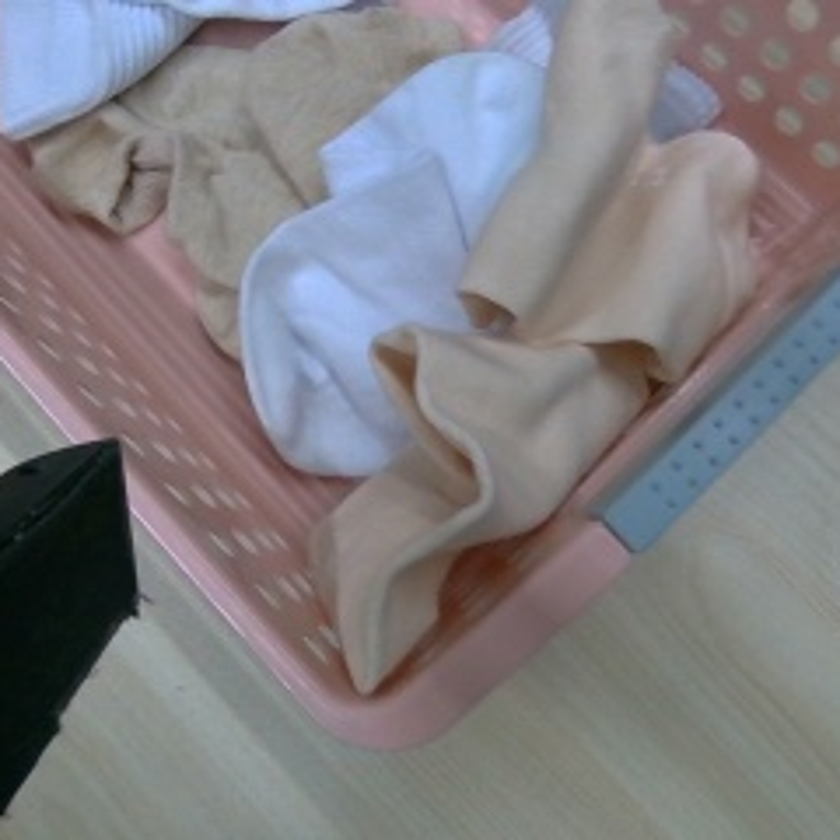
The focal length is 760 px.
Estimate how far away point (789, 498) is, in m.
0.230
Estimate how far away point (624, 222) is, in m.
0.202
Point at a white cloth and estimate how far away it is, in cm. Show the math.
Position in the image: (355, 267)
Edges: (278, 444), (491, 54)
Size in the image = √((491 − 278)² + (444 − 54)²) = 444 px
Actual size ≈ 12.2 cm
Distance from the camera = focal length × actual size ÷ size in the image = 760 × 12.2 ÷ 444 = 20.9 cm
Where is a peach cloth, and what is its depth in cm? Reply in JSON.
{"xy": [607, 281], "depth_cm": 19.1}
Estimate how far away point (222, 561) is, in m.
0.153
